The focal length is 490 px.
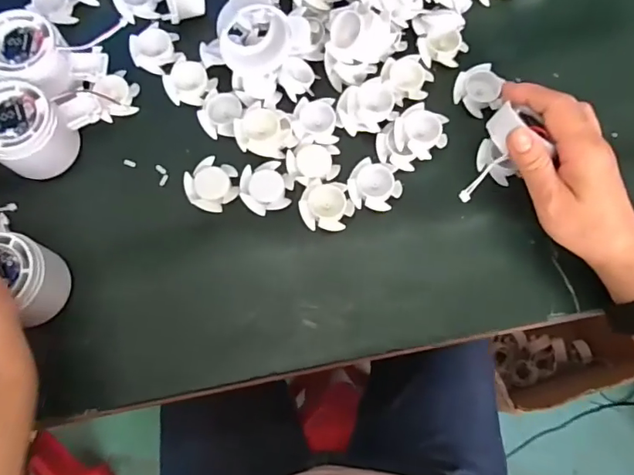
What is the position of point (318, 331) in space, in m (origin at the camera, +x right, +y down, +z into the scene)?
(0.001, 0.069, 0.356)

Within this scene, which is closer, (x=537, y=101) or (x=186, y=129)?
(x=537, y=101)

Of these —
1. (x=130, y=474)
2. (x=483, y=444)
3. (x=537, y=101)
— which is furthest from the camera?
(x=130, y=474)

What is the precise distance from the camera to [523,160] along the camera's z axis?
334 mm

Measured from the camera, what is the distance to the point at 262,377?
0.350m

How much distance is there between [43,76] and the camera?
1.189 ft

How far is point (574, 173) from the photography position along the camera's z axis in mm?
326

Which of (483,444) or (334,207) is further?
(483,444)

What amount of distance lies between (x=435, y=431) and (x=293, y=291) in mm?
267

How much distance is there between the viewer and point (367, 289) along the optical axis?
366mm

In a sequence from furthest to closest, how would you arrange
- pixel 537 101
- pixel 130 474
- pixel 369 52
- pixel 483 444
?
pixel 130 474 > pixel 483 444 > pixel 369 52 > pixel 537 101

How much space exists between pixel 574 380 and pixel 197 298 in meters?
0.924

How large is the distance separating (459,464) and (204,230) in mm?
342

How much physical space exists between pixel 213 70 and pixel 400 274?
225 millimetres

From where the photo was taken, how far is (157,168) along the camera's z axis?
0.391 m

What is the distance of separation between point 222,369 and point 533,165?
0.845 feet

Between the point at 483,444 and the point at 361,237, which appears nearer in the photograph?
the point at 361,237

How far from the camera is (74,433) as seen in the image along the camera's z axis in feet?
3.329

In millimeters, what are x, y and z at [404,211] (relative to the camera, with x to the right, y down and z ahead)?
(68, -20, 381)

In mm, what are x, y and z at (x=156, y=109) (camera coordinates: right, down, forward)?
(-131, -104, 404)

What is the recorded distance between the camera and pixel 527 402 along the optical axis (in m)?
1.023

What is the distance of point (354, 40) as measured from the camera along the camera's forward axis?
37.6cm

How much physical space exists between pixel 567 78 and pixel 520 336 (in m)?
0.745
